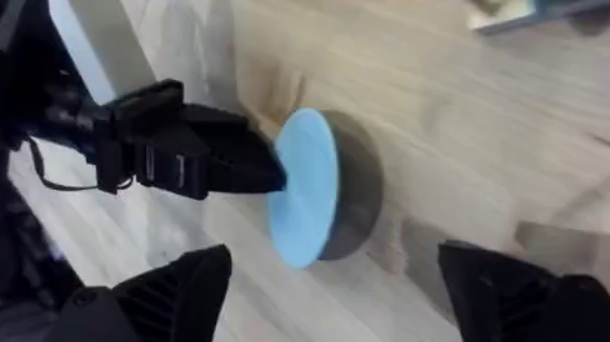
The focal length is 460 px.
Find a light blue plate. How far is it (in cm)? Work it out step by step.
Pixel: (303, 206)
Edge pixels: (295, 265), (314, 109)
Size in pixels = √((314 − 295)² + (265 − 109)²) = 157 px
Physical size ≈ 11.1 cm
Depth = focal length × physical size ÷ size in pixels = 460 × 11.1 ÷ 157 = 32.5 cm
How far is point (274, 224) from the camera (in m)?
0.367
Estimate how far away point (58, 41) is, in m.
0.336
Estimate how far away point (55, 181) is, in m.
0.665
